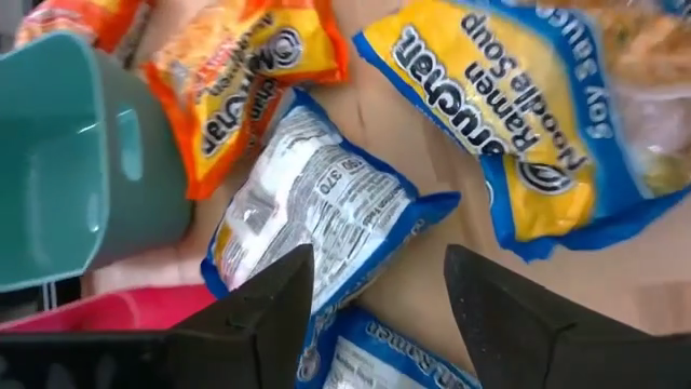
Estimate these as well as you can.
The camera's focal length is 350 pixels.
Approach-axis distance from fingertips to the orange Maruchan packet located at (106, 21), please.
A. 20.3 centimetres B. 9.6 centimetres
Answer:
A
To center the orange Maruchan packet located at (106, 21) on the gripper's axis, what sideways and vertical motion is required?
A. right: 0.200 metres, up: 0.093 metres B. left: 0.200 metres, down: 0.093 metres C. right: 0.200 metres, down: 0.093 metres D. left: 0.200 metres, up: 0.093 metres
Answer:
D
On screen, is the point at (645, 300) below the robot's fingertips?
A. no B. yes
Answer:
B
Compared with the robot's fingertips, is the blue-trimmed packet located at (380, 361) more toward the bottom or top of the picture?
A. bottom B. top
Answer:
A
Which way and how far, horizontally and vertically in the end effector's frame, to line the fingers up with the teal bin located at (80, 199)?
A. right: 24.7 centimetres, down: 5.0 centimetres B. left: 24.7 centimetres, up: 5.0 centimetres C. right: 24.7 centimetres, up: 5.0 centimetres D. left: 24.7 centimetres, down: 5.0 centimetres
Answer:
D
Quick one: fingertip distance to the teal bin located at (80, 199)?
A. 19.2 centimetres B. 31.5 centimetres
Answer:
B
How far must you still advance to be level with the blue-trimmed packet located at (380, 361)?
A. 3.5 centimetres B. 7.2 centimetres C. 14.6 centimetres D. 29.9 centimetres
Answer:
A
